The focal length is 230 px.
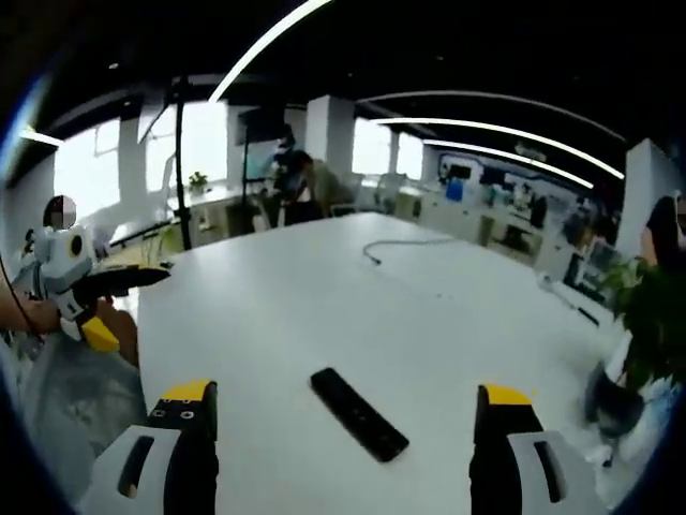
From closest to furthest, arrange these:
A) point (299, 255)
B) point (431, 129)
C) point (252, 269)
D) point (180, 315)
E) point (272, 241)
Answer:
point (180, 315) → point (252, 269) → point (299, 255) → point (272, 241) → point (431, 129)

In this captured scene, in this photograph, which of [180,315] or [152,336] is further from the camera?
[180,315]

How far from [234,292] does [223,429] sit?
0.31m

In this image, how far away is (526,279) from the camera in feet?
2.01

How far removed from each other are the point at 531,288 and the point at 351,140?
402.0 cm

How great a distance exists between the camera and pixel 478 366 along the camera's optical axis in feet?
0.99

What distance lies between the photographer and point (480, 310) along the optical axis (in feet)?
1.46

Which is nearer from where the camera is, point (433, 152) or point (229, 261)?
point (229, 261)

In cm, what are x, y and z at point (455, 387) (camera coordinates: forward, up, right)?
(26.9, -16.1, 15.8)

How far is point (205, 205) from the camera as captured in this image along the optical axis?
1736mm

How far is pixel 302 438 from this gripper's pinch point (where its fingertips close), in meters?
0.16

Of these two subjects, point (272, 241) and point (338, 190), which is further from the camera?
point (338, 190)

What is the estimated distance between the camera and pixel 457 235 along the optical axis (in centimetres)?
237.0

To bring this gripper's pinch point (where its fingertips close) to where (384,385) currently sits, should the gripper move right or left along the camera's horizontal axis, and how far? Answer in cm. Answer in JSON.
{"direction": "right", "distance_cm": 4.2}

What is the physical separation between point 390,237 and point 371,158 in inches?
173.06

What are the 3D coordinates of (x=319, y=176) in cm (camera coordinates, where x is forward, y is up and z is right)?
(197.4, 92.5, -22.9)

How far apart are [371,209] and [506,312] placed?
99.55 inches

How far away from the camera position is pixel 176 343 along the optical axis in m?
0.29

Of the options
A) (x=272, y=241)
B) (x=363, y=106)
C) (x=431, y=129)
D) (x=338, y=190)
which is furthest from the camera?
(x=431, y=129)

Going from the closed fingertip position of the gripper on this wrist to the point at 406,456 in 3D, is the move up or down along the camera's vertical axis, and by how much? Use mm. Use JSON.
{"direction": "down", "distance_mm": 144}

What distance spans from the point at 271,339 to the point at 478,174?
223.03 inches

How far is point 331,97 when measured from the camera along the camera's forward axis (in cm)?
300.2

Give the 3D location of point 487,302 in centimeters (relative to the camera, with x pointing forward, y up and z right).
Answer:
(47.5, -6.5, 34.8)

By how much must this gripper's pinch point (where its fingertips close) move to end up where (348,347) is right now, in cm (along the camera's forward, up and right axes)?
(21.5, -5.6, -0.4)

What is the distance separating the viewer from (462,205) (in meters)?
2.30

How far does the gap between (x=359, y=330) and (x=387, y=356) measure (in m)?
0.07

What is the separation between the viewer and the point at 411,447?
19.4 cm
